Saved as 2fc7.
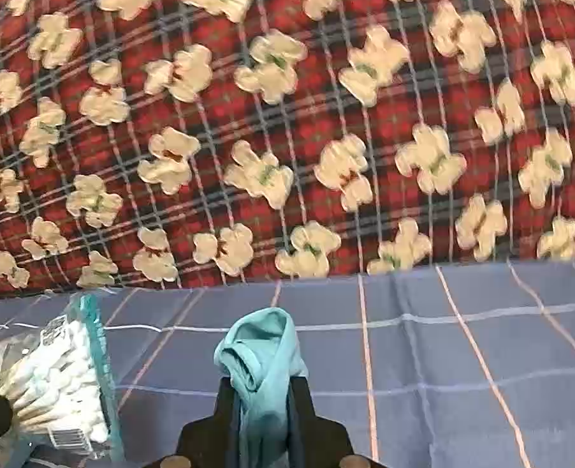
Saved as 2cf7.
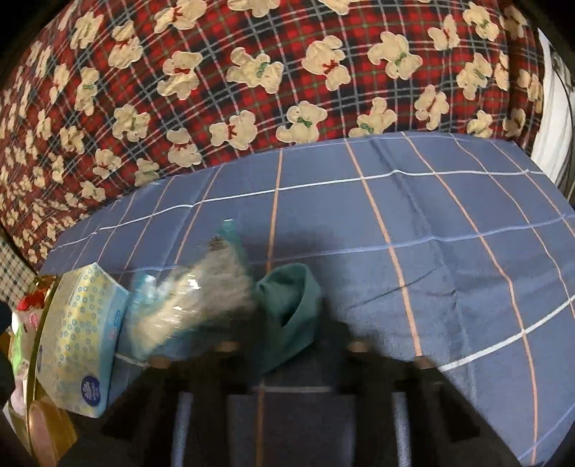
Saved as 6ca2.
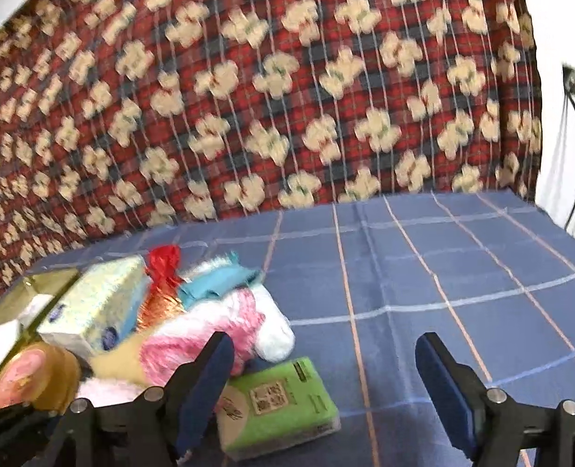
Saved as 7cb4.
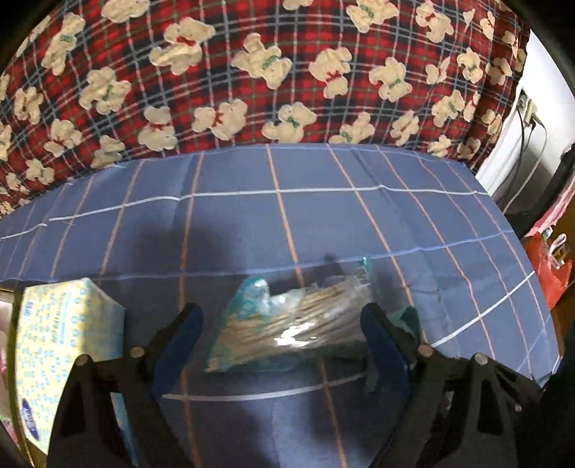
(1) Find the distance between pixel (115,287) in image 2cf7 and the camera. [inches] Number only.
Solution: 5.8
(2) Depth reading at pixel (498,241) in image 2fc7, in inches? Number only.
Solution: 16.0
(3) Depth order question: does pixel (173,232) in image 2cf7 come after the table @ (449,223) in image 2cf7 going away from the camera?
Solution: yes
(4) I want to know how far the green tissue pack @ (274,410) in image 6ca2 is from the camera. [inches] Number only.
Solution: 5.3
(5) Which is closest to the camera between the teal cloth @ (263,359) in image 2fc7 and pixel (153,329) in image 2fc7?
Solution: teal cloth @ (263,359) in image 2fc7
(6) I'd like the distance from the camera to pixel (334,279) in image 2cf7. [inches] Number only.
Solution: 5.6
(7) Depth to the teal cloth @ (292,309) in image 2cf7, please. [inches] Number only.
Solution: 4.2
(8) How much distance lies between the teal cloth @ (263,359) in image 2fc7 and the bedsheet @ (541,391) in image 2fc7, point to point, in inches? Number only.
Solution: 8.6
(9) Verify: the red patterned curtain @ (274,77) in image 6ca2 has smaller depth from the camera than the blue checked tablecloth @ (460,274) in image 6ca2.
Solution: no
